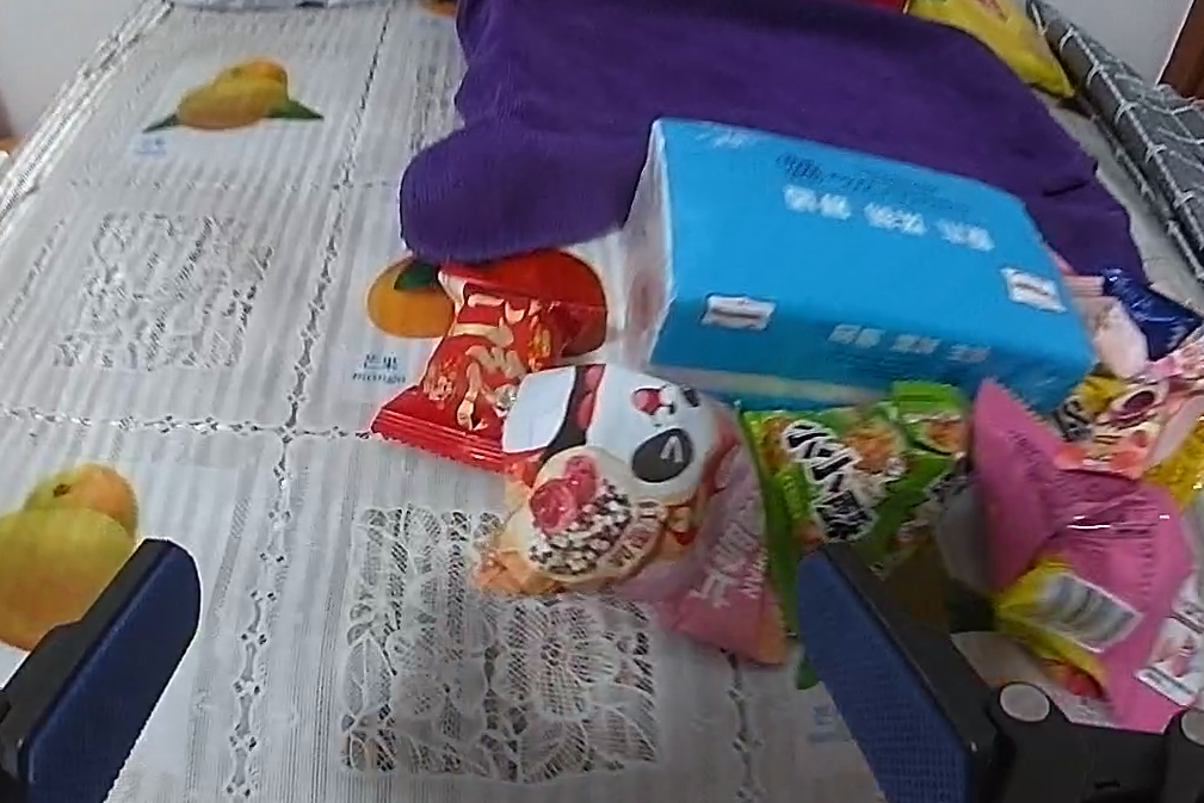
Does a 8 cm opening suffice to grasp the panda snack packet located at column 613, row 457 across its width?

Yes.

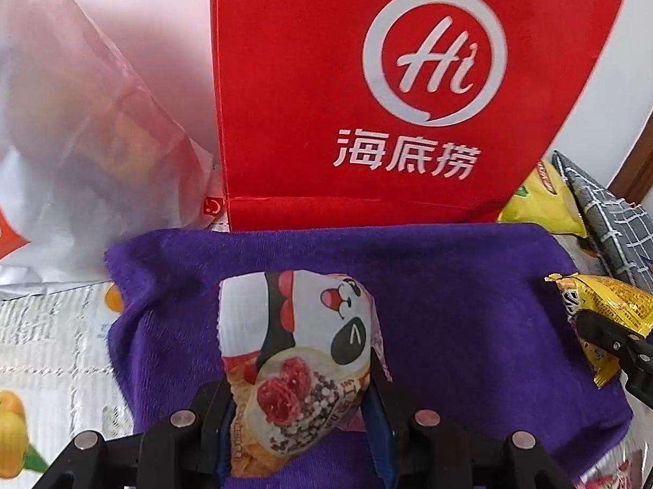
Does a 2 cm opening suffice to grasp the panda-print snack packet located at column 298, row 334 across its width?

No.

